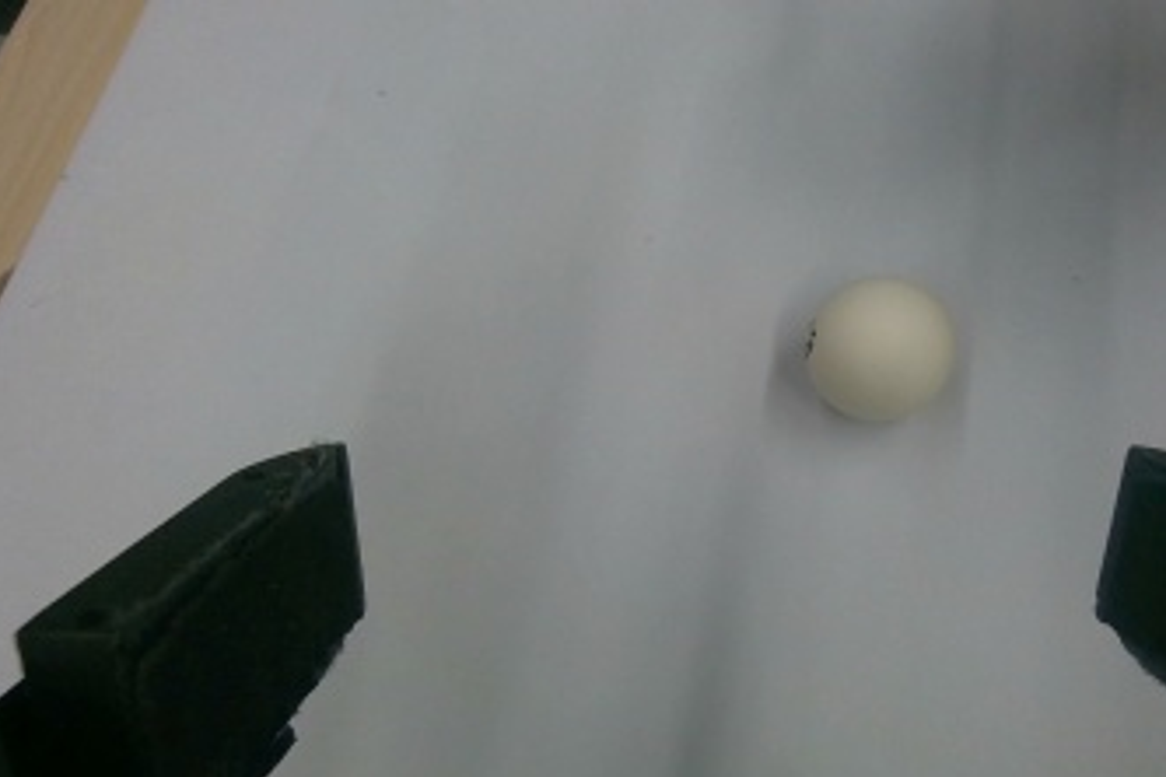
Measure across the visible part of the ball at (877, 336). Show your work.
Real size ≈ 3.8 cm
Edges: (877, 278), (877, 421)
Size in pixels = 421 - 278 = 143 px
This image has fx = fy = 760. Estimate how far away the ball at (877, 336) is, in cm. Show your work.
Depth = focal length * real size / size in pixels = 760 * 3.8 / 143 = 20.2 cm
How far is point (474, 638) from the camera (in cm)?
22.3
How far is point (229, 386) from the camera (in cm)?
26.2
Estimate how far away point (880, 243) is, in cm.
24.7
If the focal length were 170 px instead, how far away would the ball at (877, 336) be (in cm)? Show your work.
Depth = focal length * real size / size in pixels = 170 * 3.8 / 143 = 4.5 cm
